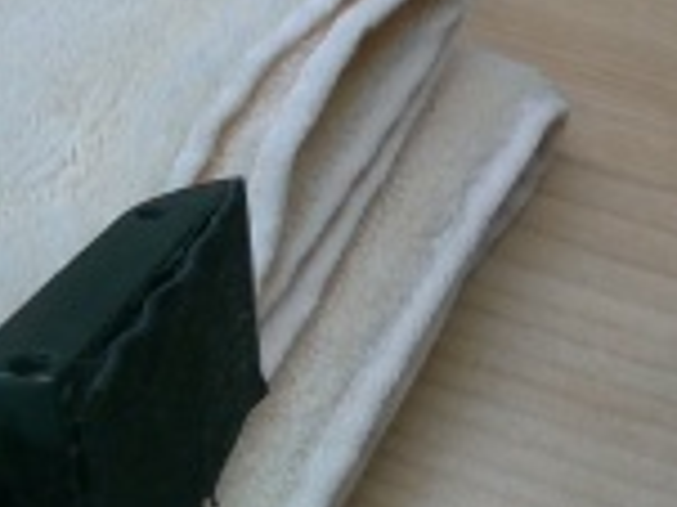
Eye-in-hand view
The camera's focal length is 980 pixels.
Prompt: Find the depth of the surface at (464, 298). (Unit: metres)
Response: 0.185

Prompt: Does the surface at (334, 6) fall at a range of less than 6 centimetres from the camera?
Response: no

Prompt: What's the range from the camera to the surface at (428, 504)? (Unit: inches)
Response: 6.6

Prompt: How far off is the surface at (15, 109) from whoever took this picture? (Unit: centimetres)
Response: 17.5

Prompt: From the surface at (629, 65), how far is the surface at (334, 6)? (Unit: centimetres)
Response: 8.0

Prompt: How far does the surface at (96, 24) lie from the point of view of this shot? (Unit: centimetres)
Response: 17.8

